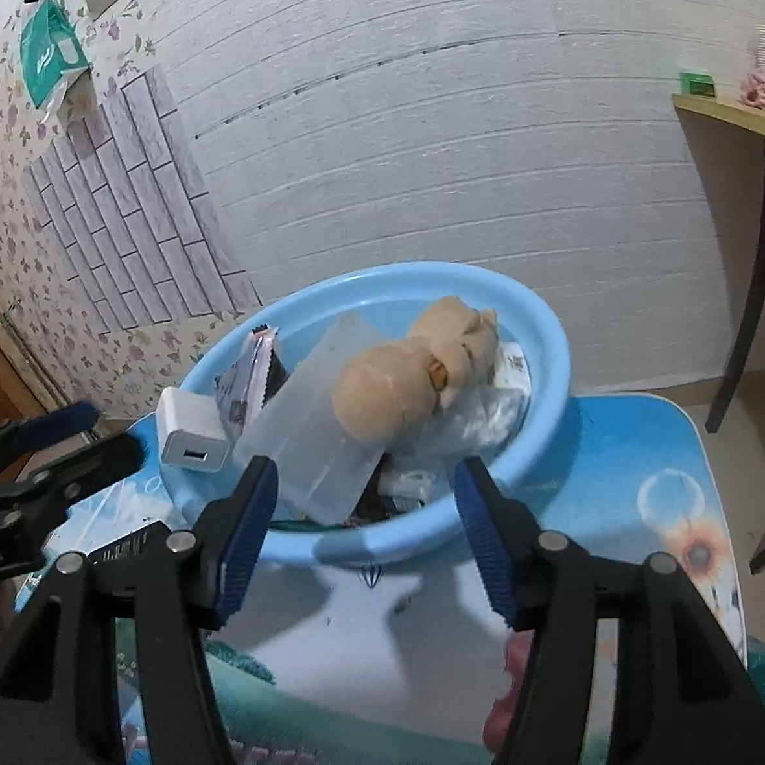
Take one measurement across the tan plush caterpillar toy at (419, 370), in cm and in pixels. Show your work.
Physical size ≈ 3.6 cm
Edge pixels: (398, 340), (445, 408)
Size in pixels = √((445 - 398)² + (408 - 340)²) = 83 px
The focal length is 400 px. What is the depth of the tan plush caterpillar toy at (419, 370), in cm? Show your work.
Depth = focal length × physical size / size in pixels = 400 × 3.6 / 83 = 17.3 cm
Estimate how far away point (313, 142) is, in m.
0.614
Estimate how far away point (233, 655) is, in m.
0.184
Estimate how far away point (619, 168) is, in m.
0.517
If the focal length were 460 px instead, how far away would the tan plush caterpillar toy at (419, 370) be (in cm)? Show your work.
Depth = focal length × physical size / size in pixels = 460 × 3.6 / 83 = 20.0 cm
